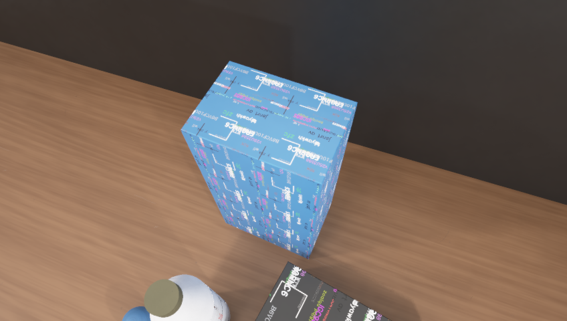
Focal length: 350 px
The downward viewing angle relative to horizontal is 60°.
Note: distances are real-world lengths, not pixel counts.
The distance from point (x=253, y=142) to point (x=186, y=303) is 16.1 centimetres.
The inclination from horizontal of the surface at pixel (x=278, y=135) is 0°.
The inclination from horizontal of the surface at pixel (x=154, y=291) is 0°.
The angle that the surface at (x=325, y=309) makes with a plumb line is 90°.
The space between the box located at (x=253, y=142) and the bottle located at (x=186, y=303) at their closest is 9.6 centimetres.
